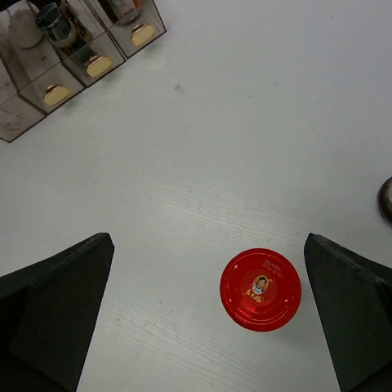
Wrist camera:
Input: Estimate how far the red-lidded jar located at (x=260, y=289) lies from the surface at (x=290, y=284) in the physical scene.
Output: 23 mm
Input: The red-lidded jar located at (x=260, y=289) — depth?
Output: 255 mm
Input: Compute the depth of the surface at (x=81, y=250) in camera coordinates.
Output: 118 mm
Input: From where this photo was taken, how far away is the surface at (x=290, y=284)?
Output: 251 mm
